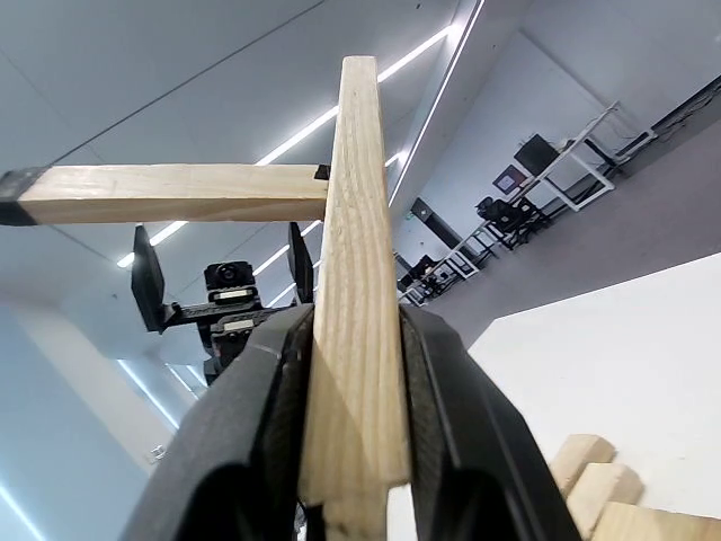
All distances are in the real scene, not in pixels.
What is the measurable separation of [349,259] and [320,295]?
1.5 centimetres

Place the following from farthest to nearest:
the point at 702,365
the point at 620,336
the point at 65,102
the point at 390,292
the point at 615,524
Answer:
1. the point at 65,102
2. the point at 620,336
3. the point at 702,365
4. the point at 615,524
5. the point at 390,292

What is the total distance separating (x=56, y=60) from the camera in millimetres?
1444

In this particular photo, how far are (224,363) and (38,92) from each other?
6.722 feet

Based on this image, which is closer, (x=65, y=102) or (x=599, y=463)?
(x=599, y=463)

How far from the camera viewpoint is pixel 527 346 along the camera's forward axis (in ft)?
1.973

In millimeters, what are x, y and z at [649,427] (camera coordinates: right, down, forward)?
(244, 115, 285)

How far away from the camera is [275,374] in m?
0.064

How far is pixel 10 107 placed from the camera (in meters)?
1.451

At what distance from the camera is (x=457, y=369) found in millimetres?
65

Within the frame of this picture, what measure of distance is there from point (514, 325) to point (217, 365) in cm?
66.0

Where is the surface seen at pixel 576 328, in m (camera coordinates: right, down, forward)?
(0.330, 0.058, 0.520)

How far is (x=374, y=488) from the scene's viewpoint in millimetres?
66

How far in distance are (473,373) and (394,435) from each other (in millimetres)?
21

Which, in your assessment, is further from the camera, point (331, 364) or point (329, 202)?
point (329, 202)

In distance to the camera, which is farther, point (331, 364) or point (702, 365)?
point (702, 365)

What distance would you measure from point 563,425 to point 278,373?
0.407m

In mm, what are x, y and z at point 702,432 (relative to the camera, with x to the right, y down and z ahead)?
(250, 103, 244)

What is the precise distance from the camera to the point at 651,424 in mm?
287

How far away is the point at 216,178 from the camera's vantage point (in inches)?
6.04

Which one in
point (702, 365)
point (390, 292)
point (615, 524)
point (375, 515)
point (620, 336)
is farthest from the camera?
point (620, 336)

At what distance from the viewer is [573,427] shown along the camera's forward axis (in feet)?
1.169

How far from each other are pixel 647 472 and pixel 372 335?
30.0cm
